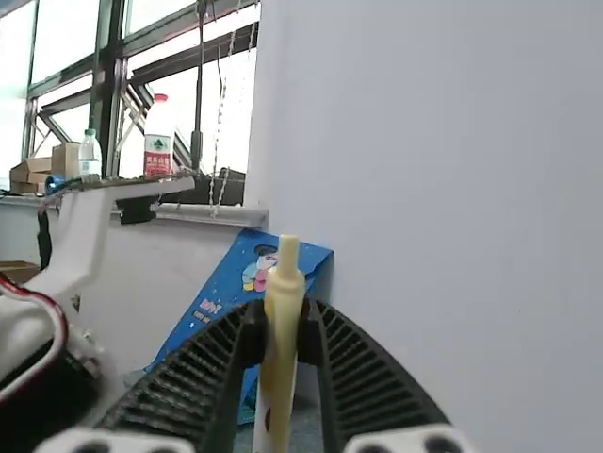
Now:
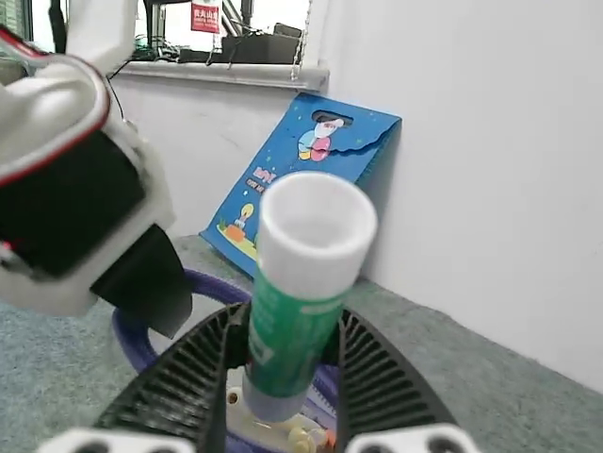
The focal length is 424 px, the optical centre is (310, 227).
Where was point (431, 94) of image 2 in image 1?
[356, 230]
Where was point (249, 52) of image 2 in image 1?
[196, 194]
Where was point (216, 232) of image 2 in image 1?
hidden
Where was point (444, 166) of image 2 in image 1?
[373, 292]
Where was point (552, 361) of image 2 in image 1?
out of view
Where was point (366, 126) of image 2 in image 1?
[304, 259]
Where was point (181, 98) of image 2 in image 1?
[131, 234]
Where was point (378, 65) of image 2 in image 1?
[309, 206]
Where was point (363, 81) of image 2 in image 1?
[298, 219]
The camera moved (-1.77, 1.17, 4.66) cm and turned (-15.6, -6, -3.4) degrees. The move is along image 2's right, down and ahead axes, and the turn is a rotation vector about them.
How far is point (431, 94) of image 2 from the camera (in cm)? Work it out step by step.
Match in image 1: (356, 230)
Lens distortion: small
Corrected for the turn = (356, 230) rotated by (15.6, 6, 3.4) degrees = (408, 115)
Disparity in x = 408 − 431 = -23 px
Pixels from centre = 408 − 310 = 98 px
Depth = (focal length × move right − pixels from centre × move ahead) / disparity = (424 × (-1.77) − 98 × 4.66) / (-23) = (-750.48 − 456.68) / (-23) = -1207.16 / (-23) = 52.5 cm
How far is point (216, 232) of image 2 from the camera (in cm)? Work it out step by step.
Match in image 1: hidden, so can't triangulate
Depth ≈ 63.0 cm
